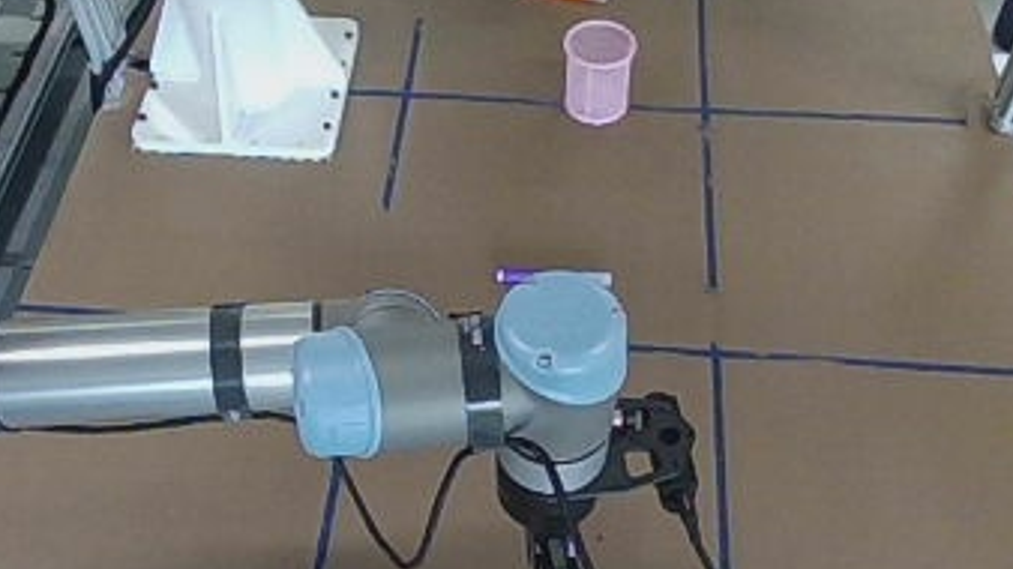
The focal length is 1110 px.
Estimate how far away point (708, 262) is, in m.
1.318
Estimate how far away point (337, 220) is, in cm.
135.6
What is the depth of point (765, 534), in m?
1.112
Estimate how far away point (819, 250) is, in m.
1.333
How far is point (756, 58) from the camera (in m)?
1.535
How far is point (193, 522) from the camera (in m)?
1.120
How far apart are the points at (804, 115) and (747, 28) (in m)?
0.188
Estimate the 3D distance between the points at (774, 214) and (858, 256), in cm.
11.2
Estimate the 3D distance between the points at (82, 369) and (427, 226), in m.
0.672
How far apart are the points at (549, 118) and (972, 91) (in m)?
0.571
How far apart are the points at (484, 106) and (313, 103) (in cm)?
22.5
